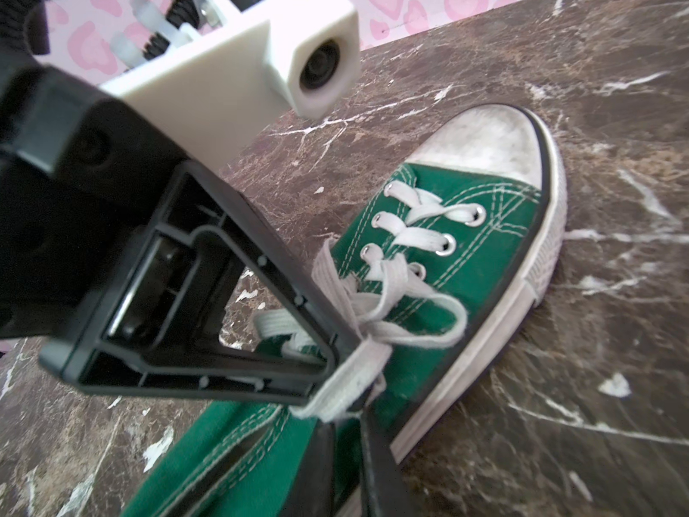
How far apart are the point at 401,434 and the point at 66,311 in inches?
4.13

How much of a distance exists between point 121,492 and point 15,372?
33.7 cm

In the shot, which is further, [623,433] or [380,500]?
[623,433]

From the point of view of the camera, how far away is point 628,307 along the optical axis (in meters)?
0.11

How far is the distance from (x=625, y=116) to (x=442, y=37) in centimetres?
26.4

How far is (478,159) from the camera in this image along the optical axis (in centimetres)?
13.5

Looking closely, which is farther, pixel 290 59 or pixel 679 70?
pixel 679 70

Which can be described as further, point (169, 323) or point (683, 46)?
point (683, 46)

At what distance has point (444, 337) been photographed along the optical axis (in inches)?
4.10

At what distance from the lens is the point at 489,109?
0.15 metres

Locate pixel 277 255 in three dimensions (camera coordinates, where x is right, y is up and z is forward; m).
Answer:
(-0.019, 0.001, 0.083)

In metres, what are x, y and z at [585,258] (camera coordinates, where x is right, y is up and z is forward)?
(0.106, 0.000, 0.126)

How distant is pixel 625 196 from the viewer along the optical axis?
13.4 cm

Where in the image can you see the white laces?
(339, 387)

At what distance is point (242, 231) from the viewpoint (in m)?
0.08

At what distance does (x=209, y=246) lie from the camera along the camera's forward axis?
8.7 centimetres

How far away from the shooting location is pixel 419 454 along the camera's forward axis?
0.11 metres

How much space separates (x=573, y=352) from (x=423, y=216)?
0.246 ft
